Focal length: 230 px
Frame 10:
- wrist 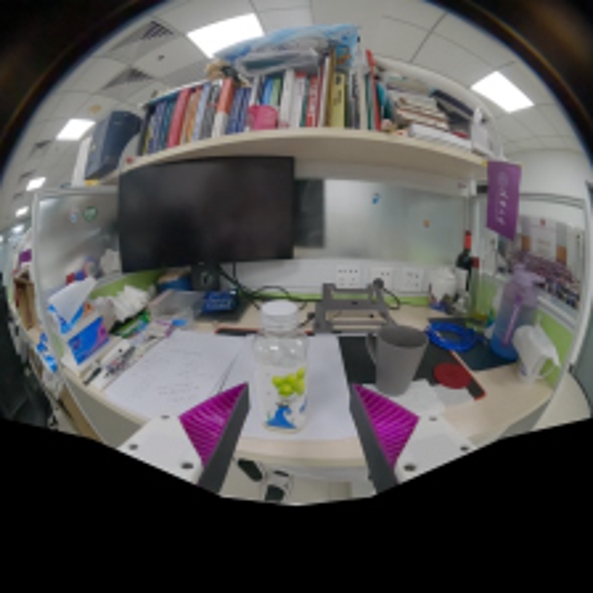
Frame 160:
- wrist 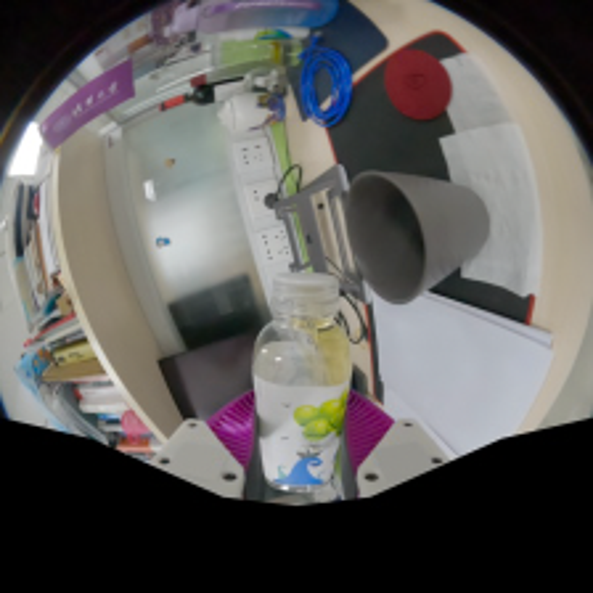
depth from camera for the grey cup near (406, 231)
About 17.5 cm
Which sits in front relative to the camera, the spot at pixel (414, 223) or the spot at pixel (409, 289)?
The spot at pixel (409, 289)
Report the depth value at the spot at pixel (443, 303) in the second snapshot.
About 21.0 cm
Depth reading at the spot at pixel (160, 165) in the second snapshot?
About 41.9 cm
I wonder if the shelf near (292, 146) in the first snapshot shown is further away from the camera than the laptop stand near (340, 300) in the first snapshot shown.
No
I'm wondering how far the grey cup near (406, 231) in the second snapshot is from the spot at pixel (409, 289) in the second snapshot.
About 6.3 cm
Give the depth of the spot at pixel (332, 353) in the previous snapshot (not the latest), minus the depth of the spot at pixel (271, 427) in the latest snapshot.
37.3 cm
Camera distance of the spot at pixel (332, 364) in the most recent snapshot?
About 10.1 cm
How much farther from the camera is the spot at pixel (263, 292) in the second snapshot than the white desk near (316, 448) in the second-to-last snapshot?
33.2 cm
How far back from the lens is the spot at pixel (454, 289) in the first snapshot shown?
About 65.0 cm
